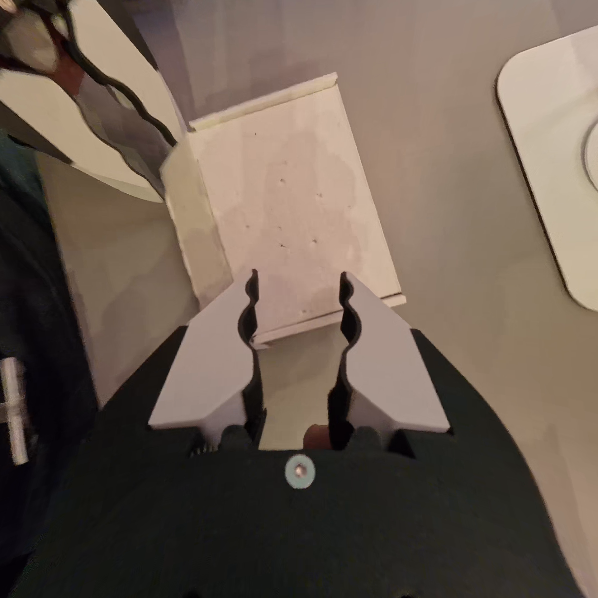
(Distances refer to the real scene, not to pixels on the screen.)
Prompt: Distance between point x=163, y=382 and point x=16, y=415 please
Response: About 17.7 centimetres, straight-line.

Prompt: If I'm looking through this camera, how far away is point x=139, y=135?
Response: 22.6 centimetres.

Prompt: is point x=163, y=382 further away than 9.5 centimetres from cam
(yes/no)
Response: no

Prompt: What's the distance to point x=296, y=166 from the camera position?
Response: 16.7 centimetres or so.

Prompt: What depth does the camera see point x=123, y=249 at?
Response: 22.6 centimetres or so.

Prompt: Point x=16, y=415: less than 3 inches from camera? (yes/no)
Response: no

